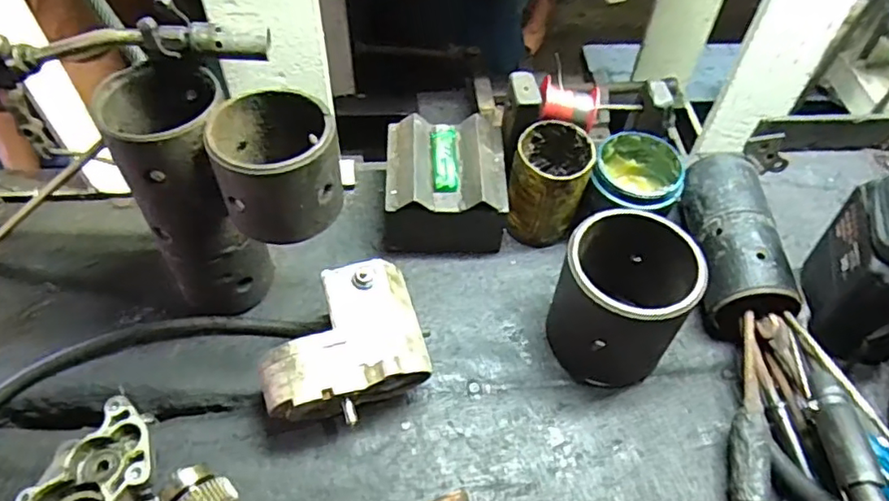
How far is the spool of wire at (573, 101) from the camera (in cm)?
60.7
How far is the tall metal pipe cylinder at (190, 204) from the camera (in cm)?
52.5
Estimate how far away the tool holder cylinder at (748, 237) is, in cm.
61.1
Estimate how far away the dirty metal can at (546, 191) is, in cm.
62.6
